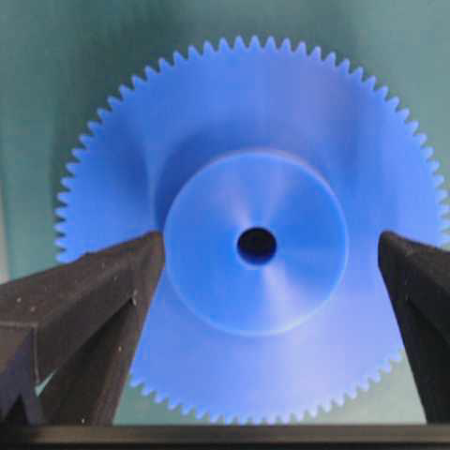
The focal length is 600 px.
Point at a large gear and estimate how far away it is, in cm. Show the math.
Position in the image: (253, 234)
Edges: (160, 62), (356, 389)
Apparent span = √((356 − 160)² + (389 − 62)²) = 381 px
Actual span ≈ 12.7 cm
Distance = focal length × actual span / apparent span = 600 × 12.7 / 381 = 20.0 cm
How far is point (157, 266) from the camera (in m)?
0.159
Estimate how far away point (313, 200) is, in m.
0.184
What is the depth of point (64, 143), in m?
0.195
